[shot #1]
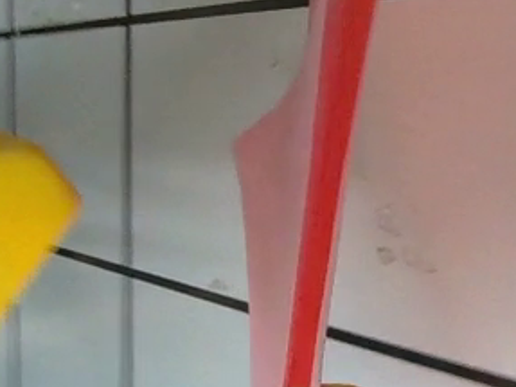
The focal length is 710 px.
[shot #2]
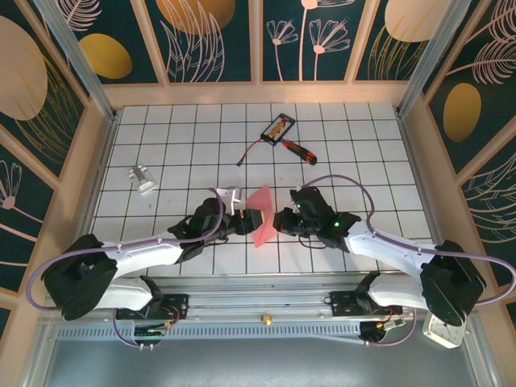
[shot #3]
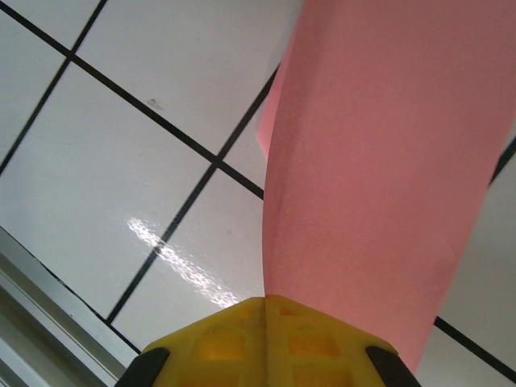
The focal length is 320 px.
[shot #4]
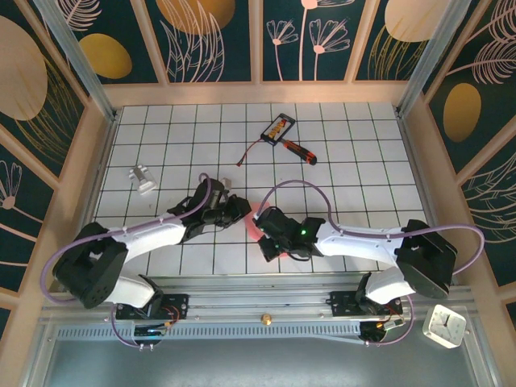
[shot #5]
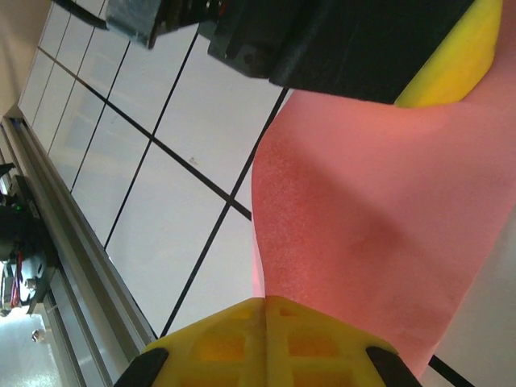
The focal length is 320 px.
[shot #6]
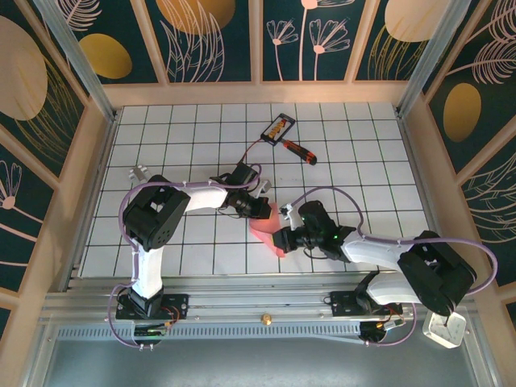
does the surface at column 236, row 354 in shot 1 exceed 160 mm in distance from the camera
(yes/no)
Yes.

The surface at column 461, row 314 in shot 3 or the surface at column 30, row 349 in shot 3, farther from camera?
Checking the surface at column 461, row 314 in shot 3 against the surface at column 30, row 349 in shot 3, the farther from the camera turns out to be the surface at column 30, row 349 in shot 3.

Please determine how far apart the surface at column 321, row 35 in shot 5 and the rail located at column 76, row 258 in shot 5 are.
The rail located at column 76, row 258 in shot 5 lies at a distance from the surface at column 321, row 35 in shot 5 of about 288 mm.

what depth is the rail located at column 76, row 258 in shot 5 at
The rail located at column 76, row 258 in shot 5 is at a depth of 284 mm.

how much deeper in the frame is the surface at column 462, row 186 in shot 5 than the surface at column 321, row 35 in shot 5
The surface at column 462, row 186 in shot 5 is farther from the camera than the surface at column 321, row 35 in shot 5 by 26 mm.

